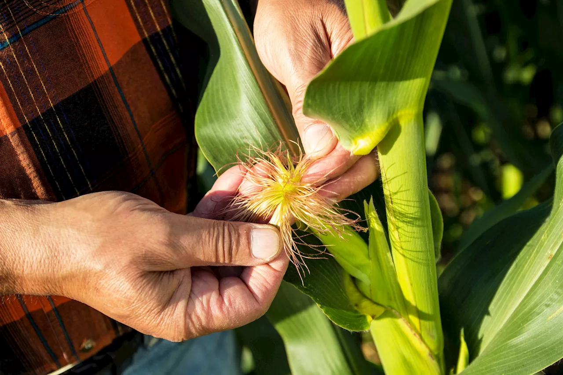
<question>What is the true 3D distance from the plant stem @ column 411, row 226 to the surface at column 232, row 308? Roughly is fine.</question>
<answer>Approximately 10 centimeters</answer>
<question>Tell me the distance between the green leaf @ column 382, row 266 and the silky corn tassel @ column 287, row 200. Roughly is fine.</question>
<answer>Approximately 6 centimeters</answer>
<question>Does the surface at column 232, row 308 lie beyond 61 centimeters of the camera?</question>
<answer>Nope</answer>
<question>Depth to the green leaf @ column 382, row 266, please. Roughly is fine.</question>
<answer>Approximately 32 centimeters</answer>
